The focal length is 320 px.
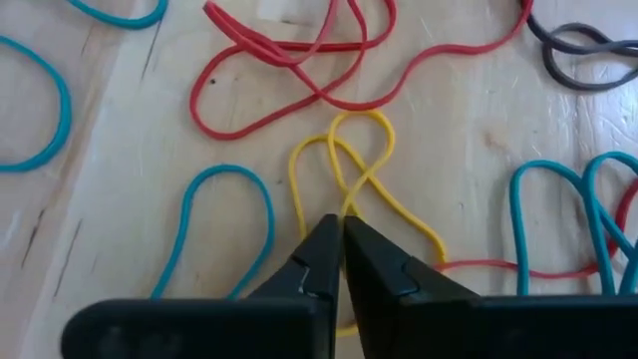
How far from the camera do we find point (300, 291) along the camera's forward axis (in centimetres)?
6.0

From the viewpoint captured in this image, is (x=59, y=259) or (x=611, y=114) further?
(x=611, y=114)

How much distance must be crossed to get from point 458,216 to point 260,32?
0.101 meters

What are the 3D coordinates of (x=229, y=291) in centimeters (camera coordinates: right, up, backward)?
(-2.8, -3.7, -10.4)

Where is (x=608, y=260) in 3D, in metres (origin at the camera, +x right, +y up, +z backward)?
(0.101, -0.029, -0.111)

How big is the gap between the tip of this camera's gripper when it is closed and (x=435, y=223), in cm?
3.2

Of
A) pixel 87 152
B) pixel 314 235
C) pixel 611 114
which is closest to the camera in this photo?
pixel 314 235

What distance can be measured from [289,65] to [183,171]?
0.174ft

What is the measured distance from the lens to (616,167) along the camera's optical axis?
0.126m

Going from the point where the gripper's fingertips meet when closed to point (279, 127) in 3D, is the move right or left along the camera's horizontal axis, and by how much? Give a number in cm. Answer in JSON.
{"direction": "left", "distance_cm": 2.4}

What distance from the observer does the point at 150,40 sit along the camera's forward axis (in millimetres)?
120

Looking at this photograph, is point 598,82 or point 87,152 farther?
point 598,82

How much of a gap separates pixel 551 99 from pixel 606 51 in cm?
3.7

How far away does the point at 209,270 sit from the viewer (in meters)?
0.105

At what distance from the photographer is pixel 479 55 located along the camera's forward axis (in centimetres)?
13.1

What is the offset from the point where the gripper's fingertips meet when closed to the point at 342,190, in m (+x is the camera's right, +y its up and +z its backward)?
(-0.002, 0.014, -0.005)

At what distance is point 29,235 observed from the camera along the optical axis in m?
0.102

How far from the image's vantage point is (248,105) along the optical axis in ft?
0.387

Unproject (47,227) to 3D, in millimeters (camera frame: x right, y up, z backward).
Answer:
(-87, -16, -103)

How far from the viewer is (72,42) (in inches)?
4.60

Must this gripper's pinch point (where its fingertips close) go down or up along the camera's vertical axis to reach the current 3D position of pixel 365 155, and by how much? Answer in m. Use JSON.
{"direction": "up", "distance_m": 0.027}

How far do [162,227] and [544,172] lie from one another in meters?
0.140

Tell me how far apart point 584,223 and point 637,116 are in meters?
0.054

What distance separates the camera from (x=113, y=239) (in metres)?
0.104

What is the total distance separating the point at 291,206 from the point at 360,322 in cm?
4.3

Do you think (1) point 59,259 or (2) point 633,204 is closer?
(1) point 59,259

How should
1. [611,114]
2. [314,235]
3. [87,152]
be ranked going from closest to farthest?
[314,235]
[87,152]
[611,114]
